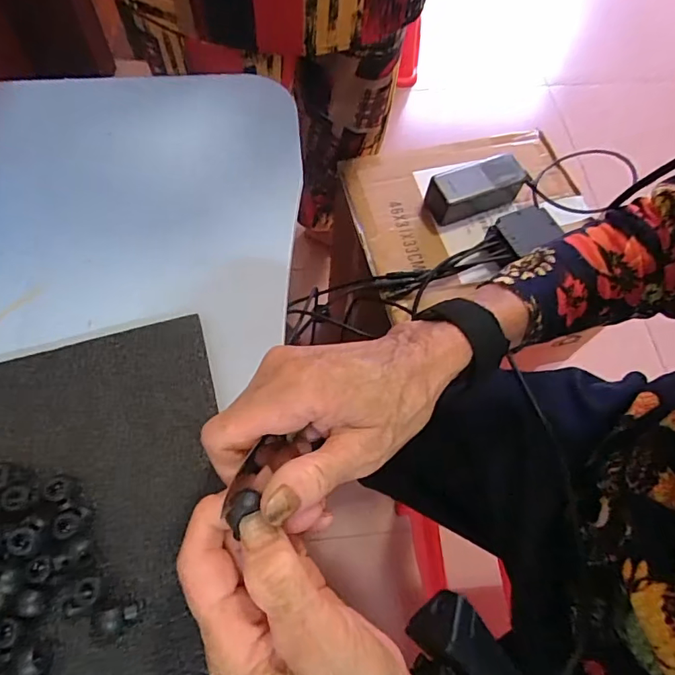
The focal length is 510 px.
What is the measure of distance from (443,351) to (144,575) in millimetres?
209

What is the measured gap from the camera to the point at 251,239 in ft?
1.33

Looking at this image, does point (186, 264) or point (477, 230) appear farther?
point (477, 230)

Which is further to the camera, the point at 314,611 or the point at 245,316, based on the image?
the point at 245,316

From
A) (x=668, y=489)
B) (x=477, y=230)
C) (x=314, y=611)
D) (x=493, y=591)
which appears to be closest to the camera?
(x=314, y=611)

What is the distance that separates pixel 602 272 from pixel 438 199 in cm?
42.3

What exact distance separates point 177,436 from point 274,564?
144 mm

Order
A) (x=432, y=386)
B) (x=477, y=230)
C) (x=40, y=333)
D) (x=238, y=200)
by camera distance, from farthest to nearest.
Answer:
1. (x=477, y=230)
2. (x=238, y=200)
3. (x=40, y=333)
4. (x=432, y=386)

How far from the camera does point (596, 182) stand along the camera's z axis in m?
1.40

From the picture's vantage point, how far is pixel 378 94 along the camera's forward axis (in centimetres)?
74.7

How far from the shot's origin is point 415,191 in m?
0.74

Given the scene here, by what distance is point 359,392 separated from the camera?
0.785 feet

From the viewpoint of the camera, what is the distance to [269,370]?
0.818ft

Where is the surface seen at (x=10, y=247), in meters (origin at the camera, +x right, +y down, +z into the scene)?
(-0.246, -0.068, 0.381)

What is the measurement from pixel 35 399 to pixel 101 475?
7.0 centimetres

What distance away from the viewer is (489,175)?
70.0cm

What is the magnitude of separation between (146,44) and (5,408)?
462mm

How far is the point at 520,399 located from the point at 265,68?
1.447ft

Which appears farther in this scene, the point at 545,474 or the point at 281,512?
the point at 545,474

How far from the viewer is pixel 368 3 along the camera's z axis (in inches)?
19.94

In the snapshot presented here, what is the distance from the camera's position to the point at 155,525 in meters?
0.30

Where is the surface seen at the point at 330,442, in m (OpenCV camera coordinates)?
(-0.003, 0.049, 0.238)

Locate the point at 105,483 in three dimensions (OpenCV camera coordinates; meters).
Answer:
(-0.142, 0.089, 0.311)
